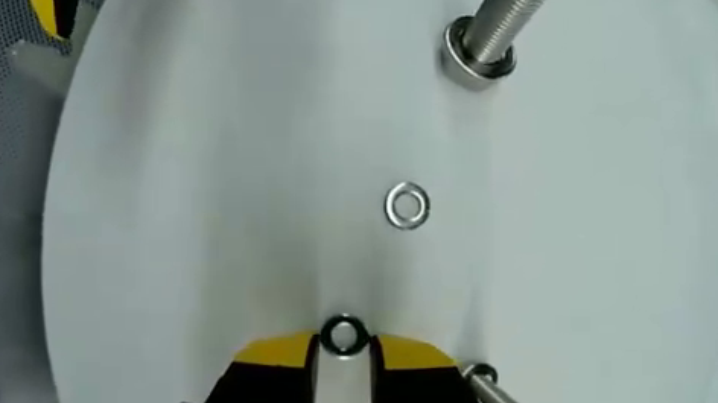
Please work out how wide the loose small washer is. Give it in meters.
0.019 m
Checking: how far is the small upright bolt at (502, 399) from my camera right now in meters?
0.092 m
